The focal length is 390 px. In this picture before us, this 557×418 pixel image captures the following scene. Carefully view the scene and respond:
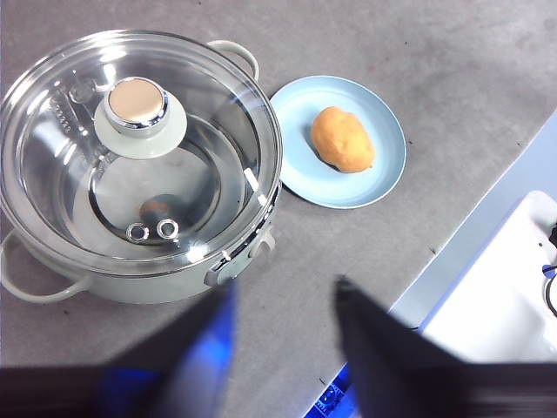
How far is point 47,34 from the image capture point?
52.3cm

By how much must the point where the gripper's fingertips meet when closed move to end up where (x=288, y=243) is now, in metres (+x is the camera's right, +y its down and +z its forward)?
(0.004, 0.015, 0.352)

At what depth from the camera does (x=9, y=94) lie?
0.342 m

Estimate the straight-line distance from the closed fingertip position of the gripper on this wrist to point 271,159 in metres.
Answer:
0.253

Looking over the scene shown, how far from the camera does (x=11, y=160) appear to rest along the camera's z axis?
327 millimetres

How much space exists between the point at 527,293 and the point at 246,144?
1.326 feet

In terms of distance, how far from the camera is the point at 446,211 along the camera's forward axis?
54.0 centimetres

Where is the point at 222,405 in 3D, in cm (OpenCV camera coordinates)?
(-6.4, 20.2, 40.8)

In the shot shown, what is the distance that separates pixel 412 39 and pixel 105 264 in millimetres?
578

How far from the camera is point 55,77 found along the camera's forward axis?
0.355 metres

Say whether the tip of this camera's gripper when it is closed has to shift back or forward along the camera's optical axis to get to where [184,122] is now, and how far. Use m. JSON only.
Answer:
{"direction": "forward", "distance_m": 0.198}

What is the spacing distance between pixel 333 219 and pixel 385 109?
0.181m

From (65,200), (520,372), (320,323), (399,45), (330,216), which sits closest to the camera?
(520,372)

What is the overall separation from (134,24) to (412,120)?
0.420m

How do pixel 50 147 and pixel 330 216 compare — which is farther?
pixel 330 216

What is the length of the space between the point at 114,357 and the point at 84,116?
245 mm

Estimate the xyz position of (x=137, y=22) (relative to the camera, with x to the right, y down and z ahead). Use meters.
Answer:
(-0.206, -0.263, 0.558)

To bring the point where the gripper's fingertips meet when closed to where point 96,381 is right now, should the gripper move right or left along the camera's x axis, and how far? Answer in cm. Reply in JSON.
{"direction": "left", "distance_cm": 2.6}

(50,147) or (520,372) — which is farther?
(50,147)

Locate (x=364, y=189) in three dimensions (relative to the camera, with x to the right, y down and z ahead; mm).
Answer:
(106, -27, 526)

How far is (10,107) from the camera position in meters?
0.336

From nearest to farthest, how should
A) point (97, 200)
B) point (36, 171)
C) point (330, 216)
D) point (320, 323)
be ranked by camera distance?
point (36, 171) → point (97, 200) → point (320, 323) → point (330, 216)

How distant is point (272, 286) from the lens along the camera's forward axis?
18.18 inches

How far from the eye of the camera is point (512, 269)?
1.705 ft

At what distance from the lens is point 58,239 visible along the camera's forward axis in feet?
1.030

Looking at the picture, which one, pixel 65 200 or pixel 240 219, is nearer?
pixel 240 219

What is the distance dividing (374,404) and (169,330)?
0.051 m
